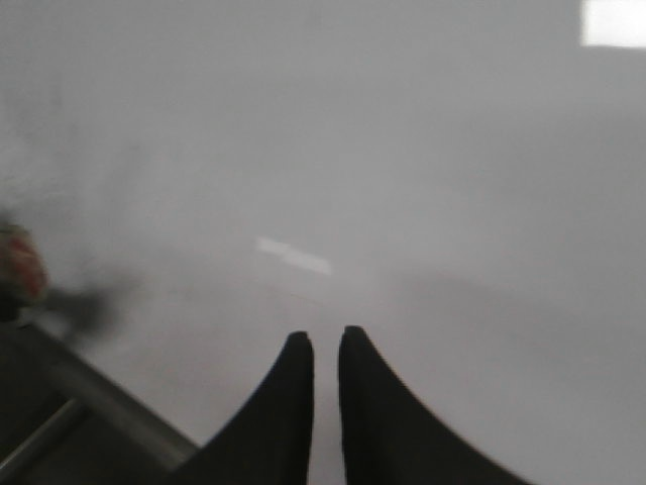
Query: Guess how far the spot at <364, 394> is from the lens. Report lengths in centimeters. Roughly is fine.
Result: About 9 cm.
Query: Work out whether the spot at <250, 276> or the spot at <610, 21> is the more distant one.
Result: The spot at <250, 276>.
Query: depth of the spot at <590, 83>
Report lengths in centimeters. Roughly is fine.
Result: About 16 cm.
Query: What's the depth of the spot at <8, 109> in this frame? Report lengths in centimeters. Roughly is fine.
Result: About 34 cm.
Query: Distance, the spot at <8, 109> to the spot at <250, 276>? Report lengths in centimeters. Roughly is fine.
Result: About 24 cm.
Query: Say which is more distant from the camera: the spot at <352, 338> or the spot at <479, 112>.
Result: The spot at <479, 112>.
